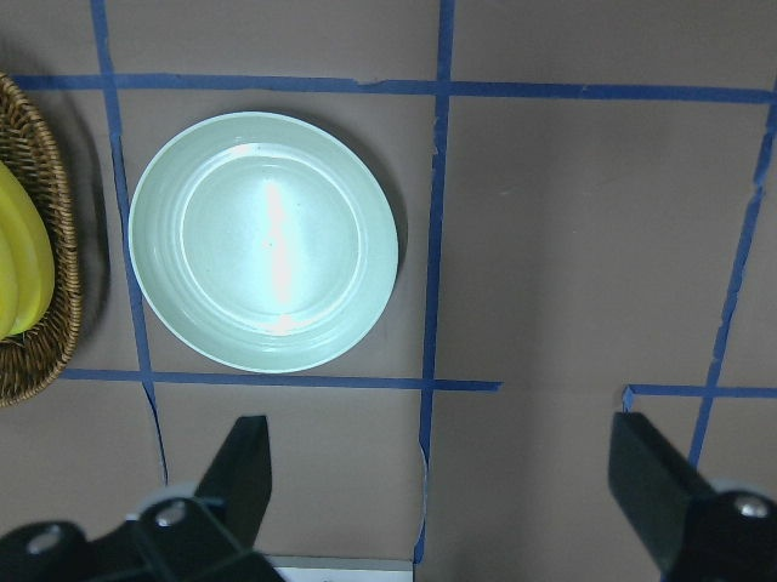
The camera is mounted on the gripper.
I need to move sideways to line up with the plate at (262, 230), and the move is 121 mm to the left.
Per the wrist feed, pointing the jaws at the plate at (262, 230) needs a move up.
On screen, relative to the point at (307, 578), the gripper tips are higher.
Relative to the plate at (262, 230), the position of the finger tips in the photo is lower.
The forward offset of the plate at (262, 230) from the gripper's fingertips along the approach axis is 281 mm.
